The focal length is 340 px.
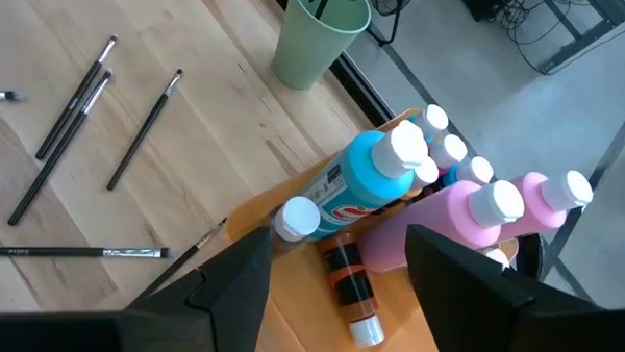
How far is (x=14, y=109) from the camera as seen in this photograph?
0.892ft

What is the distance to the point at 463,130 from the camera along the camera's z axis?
1.844 meters

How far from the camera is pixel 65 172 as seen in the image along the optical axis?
269mm

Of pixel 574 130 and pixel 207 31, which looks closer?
pixel 207 31

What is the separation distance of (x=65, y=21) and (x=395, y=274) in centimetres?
40.7

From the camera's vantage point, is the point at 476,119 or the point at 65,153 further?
the point at 476,119

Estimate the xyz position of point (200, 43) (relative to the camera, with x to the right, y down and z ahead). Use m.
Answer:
(-0.122, -0.145, 0.370)

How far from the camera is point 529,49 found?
8.194 ft

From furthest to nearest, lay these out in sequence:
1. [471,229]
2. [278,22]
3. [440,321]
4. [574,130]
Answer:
[574,130] → [278,22] → [471,229] → [440,321]

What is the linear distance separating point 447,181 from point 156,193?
0.886 ft

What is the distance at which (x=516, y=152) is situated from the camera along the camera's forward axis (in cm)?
195.4

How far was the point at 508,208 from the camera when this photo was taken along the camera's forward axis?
0.702 ft

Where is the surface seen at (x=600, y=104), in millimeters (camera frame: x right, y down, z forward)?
(2247, -557, 2609)

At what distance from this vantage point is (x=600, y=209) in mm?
2060

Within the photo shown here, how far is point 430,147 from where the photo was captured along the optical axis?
0.322m

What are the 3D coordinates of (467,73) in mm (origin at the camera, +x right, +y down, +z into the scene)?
(953, -632, 2075)

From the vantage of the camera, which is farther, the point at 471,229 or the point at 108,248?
the point at 108,248

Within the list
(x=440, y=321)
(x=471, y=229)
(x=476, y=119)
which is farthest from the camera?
(x=476, y=119)

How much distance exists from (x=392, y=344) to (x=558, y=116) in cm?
262.5

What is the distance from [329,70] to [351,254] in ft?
0.797

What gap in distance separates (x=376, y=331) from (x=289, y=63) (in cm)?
27.8

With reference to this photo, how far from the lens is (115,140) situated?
0.294 m

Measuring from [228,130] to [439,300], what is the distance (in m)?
0.293
